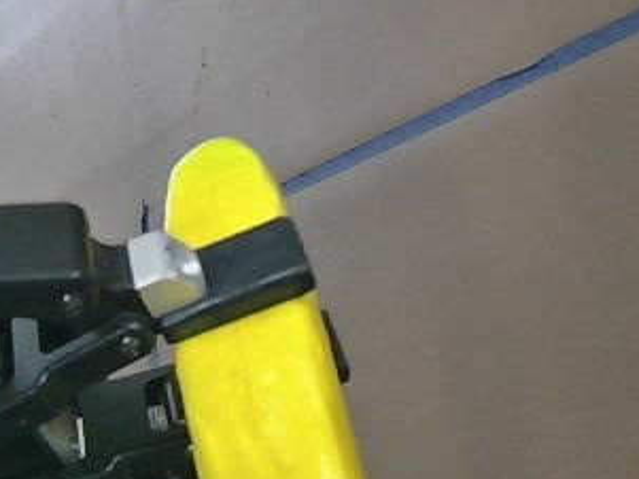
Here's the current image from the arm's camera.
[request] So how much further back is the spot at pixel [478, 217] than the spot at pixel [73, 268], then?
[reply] From the camera, the spot at pixel [478, 217] is more distant than the spot at pixel [73, 268] by 10.0 in.
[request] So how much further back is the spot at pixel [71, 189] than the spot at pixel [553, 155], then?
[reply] From the camera, the spot at pixel [71, 189] is more distant than the spot at pixel [553, 155] by 11.5 in.
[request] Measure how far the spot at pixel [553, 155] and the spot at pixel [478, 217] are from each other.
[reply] The spot at pixel [478, 217] lies at a distance from the spot at pixel [553, 155] of about 1.8 in.
